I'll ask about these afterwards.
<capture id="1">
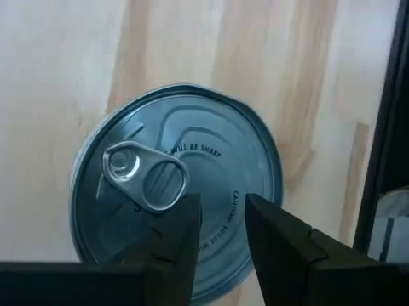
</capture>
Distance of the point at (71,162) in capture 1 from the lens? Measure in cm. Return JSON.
{"estimate_cm": 10}
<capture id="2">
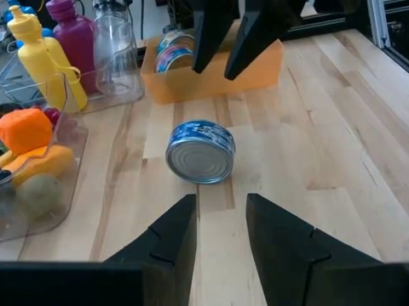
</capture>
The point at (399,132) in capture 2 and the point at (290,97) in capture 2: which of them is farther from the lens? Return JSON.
{"estimate": "point at (290,97) in capture 2"}
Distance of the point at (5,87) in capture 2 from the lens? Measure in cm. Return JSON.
{"estimate_cm": 47}
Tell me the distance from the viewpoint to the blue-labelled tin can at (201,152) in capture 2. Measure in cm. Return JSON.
{"estimate_cm": 32}
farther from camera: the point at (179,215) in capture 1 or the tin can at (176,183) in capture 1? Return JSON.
{"estimate": "tin can at (176,183) in capture 1"}
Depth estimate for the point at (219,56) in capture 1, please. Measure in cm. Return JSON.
{"estimate_cm": 12}
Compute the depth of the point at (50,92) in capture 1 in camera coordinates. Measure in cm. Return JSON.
{"estimate_cm": 9}
